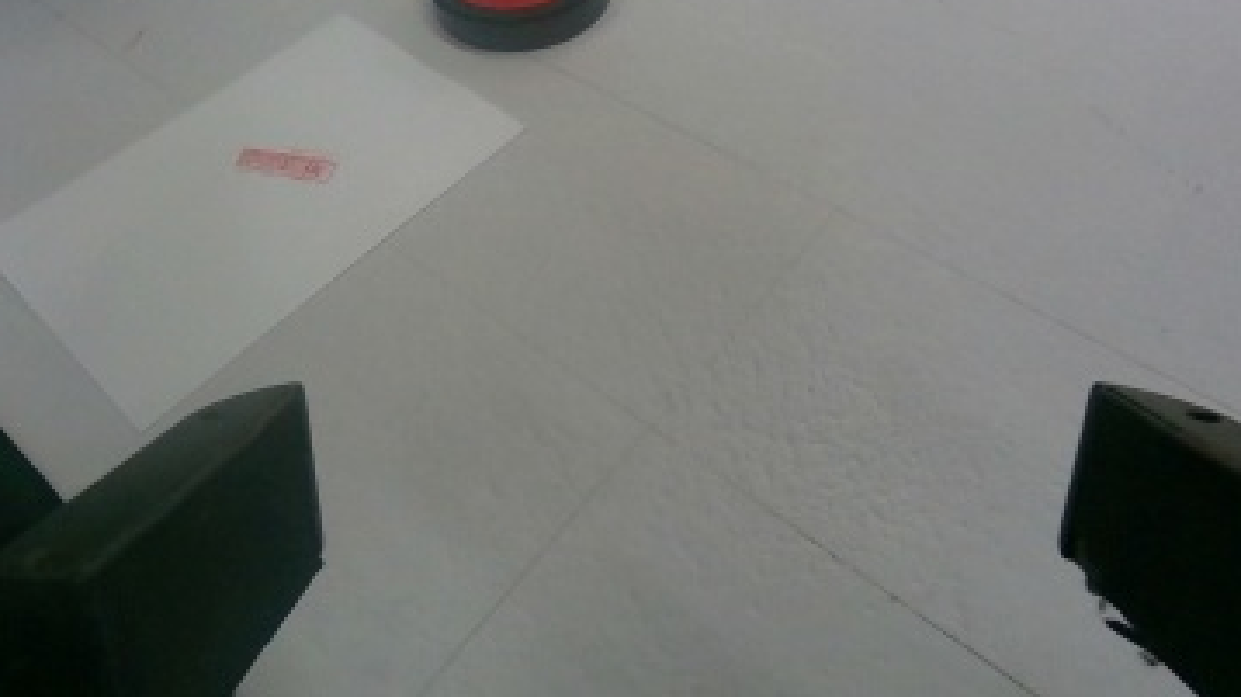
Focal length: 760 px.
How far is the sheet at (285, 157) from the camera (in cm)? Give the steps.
Physical size ≈ 14.6 cm
Endpoints: (60, 335), (411, 58)
Size in pixels = √((411 − 60)² + (335 − 58)²) = 447 px
Distance from the camera = focal length × physical size ÷ size in pixels = 760 × 14.6 ÷ 447 = 24.8 cm
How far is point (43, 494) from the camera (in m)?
0.196
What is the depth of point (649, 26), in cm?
27.8
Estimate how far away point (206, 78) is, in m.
0.277
